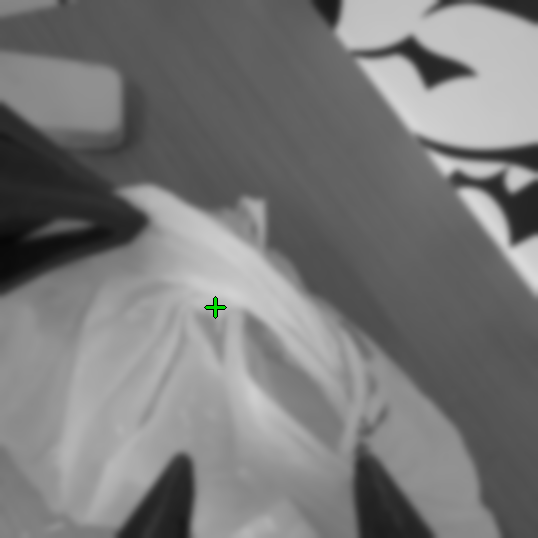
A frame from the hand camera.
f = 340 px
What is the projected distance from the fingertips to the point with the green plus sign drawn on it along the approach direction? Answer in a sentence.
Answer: Depth-wise, along the approach, the point with the green plus sign drawn on it lies in front of the fingers by 2.4 in.
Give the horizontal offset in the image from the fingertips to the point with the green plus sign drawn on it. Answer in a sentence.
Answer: Lining my fingers up with the point with the green plus sign drawn on it takes a sideways move of 1.0 in to the left.
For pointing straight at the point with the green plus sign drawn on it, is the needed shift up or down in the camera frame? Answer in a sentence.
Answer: Judging by the wrist camera, the tool tip reaches alignment with the point with the green plus sign drawn on it by moving up.
